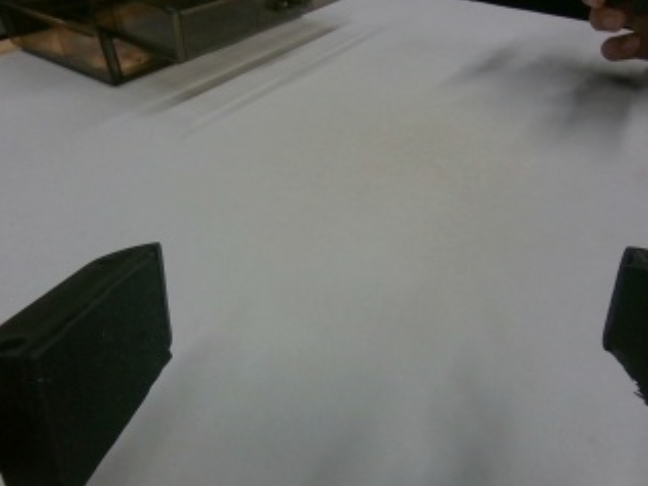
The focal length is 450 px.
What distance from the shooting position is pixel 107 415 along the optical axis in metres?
0.071

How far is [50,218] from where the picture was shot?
22.1cm

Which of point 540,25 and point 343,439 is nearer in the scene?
point 343,439

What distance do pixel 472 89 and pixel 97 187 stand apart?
11.02 inches

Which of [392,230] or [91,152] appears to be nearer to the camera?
[392,230]

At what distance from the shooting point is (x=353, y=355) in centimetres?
16.6

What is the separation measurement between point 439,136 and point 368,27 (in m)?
0.227

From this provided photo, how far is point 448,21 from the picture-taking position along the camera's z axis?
48.1 cm

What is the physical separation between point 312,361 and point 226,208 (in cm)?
10.1

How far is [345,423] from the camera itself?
0.146 meters

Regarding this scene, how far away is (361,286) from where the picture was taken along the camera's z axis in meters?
0.192

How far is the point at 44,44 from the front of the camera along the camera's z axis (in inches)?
13.95

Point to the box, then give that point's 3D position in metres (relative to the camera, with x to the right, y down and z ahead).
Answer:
(146,29), at (-0.114, -0.138, 0.290)

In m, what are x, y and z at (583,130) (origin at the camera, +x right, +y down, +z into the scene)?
(0.184, -0.080, 0.305)

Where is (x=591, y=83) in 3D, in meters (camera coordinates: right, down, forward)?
(0.230, -0.138, 0.369)

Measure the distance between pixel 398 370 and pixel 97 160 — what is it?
0.207 metres

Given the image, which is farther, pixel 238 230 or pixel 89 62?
pixel 89 62

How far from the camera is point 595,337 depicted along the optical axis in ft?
0.571
